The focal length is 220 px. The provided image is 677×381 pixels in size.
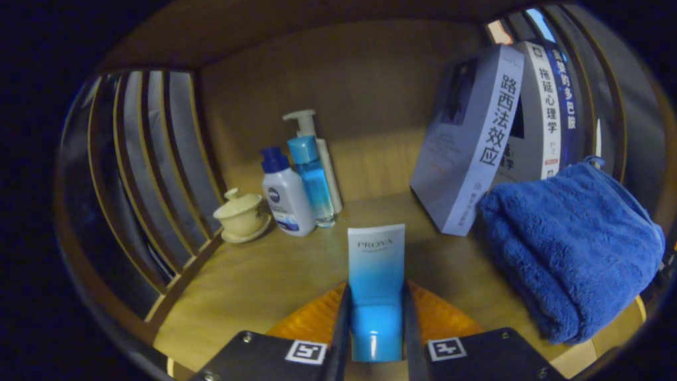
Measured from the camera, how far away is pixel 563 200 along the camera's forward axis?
4.28 inches

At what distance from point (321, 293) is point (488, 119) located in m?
0.245

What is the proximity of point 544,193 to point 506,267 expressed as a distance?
82mm

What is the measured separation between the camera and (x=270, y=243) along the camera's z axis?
295 millimetres

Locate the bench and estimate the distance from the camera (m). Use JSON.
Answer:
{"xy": [259, 282], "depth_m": 0.216}

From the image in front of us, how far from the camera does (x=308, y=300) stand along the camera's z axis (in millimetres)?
178

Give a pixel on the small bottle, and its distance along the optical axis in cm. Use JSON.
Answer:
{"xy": [287, 195], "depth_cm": 27.0}

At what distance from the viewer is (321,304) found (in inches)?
4.25

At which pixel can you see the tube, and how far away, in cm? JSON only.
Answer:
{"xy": [376, 268], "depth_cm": 12.3}

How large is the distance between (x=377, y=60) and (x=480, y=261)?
346mm

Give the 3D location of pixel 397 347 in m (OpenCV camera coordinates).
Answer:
(0.030, 0.109, 0.095)

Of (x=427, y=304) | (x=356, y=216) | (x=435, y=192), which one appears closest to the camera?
(x=427, y=304)

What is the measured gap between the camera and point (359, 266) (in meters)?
0.125

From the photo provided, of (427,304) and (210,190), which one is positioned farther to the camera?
(210,190)

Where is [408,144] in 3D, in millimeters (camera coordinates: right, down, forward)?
(110, -87, 332)

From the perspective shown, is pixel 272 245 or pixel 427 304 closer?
pixel 427 304

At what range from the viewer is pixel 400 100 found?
30.7 cm

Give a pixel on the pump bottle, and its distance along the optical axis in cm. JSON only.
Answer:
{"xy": [325, 162], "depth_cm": 30.9}

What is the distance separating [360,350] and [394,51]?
1.365ft

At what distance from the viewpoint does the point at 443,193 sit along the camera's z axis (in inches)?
8.97

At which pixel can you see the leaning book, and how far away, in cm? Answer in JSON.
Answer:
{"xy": [472, 142], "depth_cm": 18.0}

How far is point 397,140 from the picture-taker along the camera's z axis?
33.2 cm

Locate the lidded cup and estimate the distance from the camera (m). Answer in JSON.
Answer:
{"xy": [240, 215], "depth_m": 0.287}
